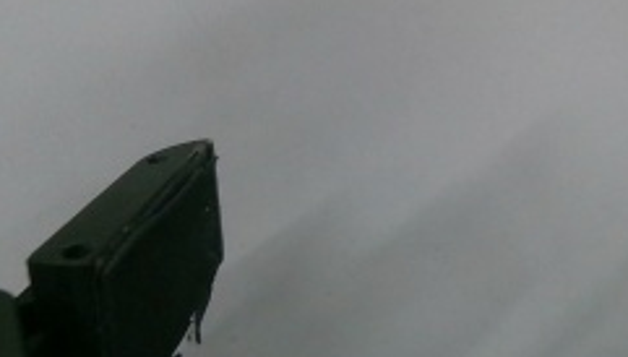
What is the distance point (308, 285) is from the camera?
125 millimetres

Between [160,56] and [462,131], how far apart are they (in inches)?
3.19

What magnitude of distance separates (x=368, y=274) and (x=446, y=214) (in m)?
0.02

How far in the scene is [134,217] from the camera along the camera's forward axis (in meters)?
0.07

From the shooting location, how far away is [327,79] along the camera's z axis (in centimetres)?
14.6

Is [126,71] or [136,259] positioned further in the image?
[126,71]

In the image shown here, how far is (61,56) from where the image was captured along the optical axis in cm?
15.4

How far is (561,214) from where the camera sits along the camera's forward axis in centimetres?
12.7

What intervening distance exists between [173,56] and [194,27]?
10mm

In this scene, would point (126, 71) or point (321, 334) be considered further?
point (126, 71)

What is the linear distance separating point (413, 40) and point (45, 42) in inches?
3.84

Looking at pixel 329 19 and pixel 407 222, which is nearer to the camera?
pixel 407 222

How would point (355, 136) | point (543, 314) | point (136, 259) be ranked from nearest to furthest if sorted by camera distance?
point (136, 259), point (543, 314), point (355, 136)

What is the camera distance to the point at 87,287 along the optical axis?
0.07 meters

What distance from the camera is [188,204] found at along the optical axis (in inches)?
3.37

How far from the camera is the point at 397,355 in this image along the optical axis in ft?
0.39

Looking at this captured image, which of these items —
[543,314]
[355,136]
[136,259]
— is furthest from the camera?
[355,136]

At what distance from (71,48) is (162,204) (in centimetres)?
9.5

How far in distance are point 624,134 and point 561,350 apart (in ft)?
0.19

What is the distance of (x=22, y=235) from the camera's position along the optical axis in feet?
0.44

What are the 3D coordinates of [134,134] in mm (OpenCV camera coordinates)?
(-43, -11, 143)

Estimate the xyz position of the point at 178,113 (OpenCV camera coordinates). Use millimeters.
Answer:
(-33, -16, 145)

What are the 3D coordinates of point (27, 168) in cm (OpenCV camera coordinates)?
(-6.7, -0.3, 14.2)
